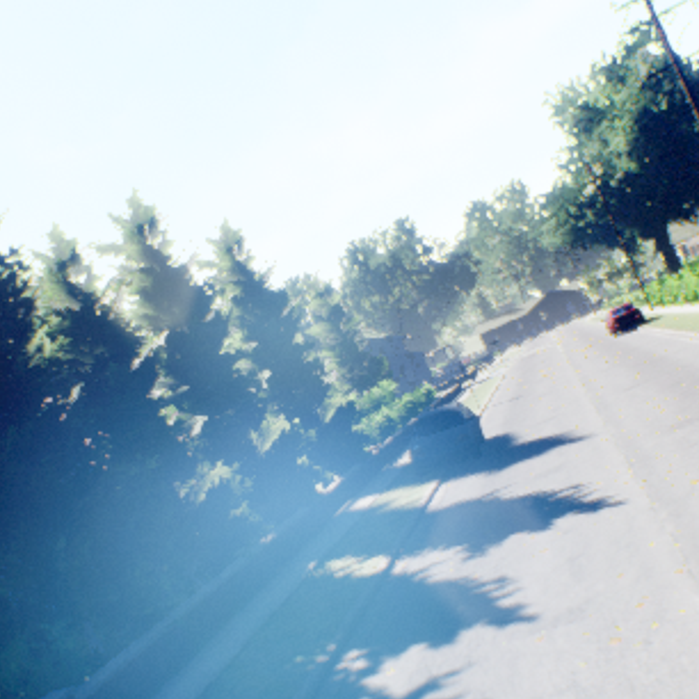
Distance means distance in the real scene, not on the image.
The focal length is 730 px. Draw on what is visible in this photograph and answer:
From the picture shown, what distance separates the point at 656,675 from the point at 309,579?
909cm

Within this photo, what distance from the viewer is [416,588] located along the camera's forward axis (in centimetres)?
1111

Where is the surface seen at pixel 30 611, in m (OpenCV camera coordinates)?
(-5.29, 4.35, 11.42)

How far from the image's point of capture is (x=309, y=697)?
831cm

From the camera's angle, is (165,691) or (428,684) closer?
(428,684)

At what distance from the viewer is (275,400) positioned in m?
26.7

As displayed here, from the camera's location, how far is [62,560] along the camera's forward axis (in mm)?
10941

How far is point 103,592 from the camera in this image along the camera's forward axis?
11.5 metres

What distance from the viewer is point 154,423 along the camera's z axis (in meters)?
16.3

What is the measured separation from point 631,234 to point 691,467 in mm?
68211

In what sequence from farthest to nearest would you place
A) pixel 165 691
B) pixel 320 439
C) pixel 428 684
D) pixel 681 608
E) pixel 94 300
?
pixel 320 439 > pixel 94 300 > pixel 165 691 > pixel 428 684 > pixel 681 608

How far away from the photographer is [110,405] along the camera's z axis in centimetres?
1558

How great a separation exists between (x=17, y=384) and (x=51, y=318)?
355 cm

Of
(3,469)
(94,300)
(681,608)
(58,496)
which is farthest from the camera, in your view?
(94,300)

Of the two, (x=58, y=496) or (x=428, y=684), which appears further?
(x=58, y=496)

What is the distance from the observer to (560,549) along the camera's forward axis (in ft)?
33.3

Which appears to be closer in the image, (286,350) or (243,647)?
(243,647)

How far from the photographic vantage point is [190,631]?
12.5 meters

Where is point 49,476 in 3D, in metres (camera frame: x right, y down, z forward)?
(-5.09, 2.17, 11.83)

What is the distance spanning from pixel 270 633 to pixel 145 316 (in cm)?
1144

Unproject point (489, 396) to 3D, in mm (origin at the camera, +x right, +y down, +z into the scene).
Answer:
(7576, 2772, 40974)

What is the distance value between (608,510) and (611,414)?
8.80 meters

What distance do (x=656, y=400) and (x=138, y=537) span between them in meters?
13.0
